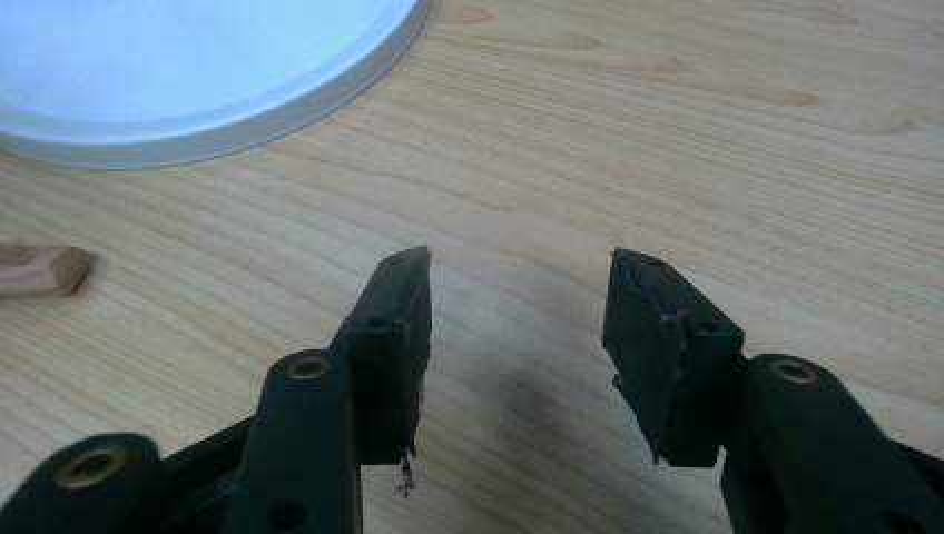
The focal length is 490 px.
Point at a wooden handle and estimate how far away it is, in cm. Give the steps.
Location: (41, 270)
Opposite edges: (47, 245), (47, 294)
Span in pixels = 294 - 245 = 49 px
Physical span ≈ 1.4 cm
Depth = focal length · physical span / span in pixels = 490 · 1.4 / 49 = 14.0 cm
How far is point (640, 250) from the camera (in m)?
0.15
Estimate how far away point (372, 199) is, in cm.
16.2
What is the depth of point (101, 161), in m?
0.17
